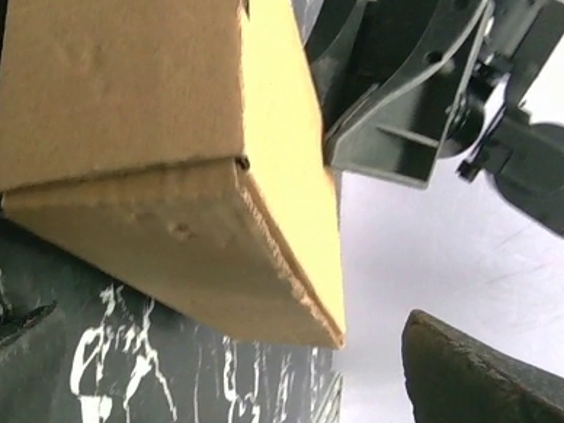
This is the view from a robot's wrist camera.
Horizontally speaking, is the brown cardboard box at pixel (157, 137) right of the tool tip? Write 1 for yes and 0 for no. 0
